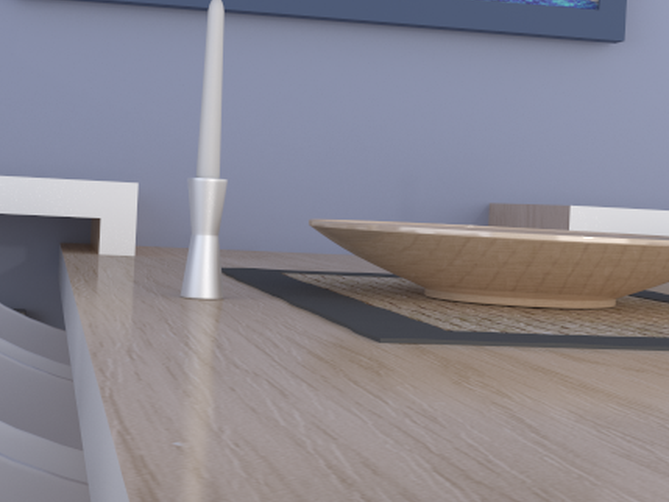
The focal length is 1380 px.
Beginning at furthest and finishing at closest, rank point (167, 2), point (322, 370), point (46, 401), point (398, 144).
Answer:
point (398, 144) > point (167, 2) > point (46, 401) > point (322, 370)

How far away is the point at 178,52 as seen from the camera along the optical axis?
9.07ft

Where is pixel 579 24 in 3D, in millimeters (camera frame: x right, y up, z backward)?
(509, 472, -2860)

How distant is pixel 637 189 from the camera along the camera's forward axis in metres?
2.98

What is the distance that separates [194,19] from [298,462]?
230 centimetres

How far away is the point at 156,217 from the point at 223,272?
0.89 m

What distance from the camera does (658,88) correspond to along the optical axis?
2980 millimetres

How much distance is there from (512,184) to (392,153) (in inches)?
10.6

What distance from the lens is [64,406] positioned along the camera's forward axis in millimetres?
1599

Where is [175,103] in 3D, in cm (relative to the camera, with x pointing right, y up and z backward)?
(-32, 30, -277)

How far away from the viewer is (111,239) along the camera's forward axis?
2300 mm

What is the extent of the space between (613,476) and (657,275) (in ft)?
3.02

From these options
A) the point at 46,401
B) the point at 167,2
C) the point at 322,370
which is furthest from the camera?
the point at 167,2

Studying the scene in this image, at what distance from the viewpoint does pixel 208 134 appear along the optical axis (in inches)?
55.6

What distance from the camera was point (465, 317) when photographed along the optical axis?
1321 mm

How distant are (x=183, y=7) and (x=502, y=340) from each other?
177 centimetres

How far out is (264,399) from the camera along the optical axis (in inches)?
28.4

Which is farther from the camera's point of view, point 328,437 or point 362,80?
point 362,80

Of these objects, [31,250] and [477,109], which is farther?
[477,109]

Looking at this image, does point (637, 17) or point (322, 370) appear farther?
point (637, 17)

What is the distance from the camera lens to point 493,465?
1.86ft

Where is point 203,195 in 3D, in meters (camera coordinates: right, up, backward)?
(-0.13, 0.06, -1.41)

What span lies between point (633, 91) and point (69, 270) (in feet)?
5.18
